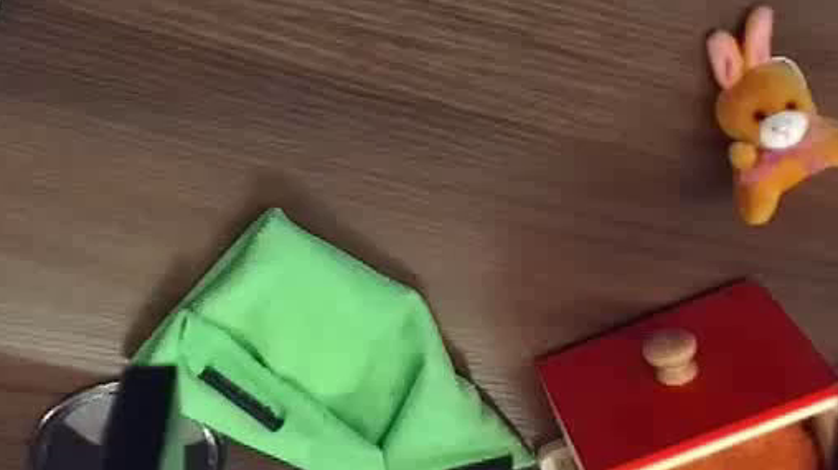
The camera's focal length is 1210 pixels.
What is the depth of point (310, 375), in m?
0.568
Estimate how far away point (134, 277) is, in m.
0.553
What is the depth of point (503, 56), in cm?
50.6
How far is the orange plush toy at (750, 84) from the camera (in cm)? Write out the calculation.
Physical size ≈ 7.4 cm
Edges: (719, 32), (805, 176)
Apparent size = √((805 − 719)² + (176 − 32)²) = 168 px
Distance from the camera = focal length × physical size ÷ apparent size = 1210 × 7.4 ÷ 168 = 53.3 cm
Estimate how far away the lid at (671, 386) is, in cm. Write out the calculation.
Physical size ≈ 11.7 cm
Edges: (562, 428), (805, 336)
Apparent size = √((805 − 562)² + (428 − 336)²) = 260 px
Distance from the camera = focal length × physical size ÷ apparent size = 1210 × 11.7 ÷ 260 = 54.5 cm
